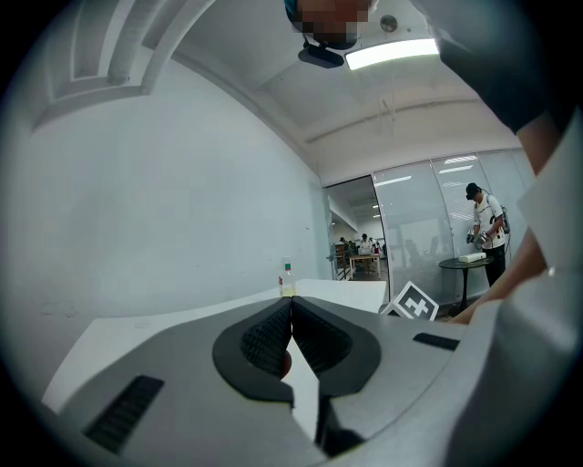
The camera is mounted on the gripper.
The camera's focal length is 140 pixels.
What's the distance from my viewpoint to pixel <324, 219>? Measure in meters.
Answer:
It's about 2.338 m away.
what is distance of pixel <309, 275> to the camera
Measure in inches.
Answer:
About 61.9 in from the camera.
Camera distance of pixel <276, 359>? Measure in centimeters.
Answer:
Roughly 7.8 cm from the viewpoint.
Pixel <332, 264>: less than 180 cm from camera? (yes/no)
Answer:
no
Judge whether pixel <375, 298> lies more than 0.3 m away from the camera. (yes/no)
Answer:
yes
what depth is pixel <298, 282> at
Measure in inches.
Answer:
The camera is 36.3 in from pixel <298, 282>.
